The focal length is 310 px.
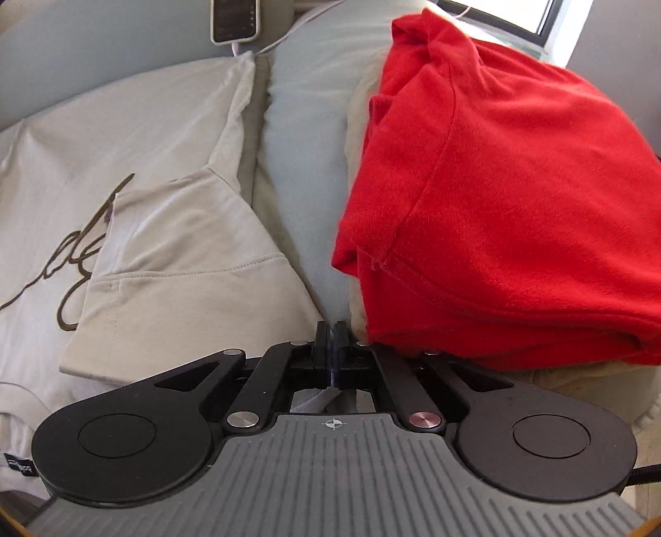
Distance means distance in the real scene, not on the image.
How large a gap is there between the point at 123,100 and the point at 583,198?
50.3cm

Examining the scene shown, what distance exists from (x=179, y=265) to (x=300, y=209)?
0.087m

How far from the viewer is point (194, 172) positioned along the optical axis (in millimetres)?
227

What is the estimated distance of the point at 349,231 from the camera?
0.112 m

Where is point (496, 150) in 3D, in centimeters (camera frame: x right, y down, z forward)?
(6.6, -4.7, 11.1)

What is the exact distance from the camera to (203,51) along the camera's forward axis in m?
0.400

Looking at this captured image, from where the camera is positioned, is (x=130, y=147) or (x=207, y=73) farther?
(x=207, y=73)

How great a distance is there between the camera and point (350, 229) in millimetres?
112

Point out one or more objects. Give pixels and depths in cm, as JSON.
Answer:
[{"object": "folded red garment", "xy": [517, 207], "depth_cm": 10.1}]

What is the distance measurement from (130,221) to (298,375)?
17.6 cm

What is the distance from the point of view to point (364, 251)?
10.8 cm

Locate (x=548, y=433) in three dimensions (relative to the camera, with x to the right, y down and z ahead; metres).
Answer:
(0.044, 0.036, 0.046)

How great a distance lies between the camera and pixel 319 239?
187 mm

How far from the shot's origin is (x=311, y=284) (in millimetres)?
180

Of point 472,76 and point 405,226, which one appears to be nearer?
point 405,226

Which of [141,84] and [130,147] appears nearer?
[130,147]

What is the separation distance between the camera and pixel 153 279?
155 mm

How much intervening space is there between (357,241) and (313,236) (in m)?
0.084
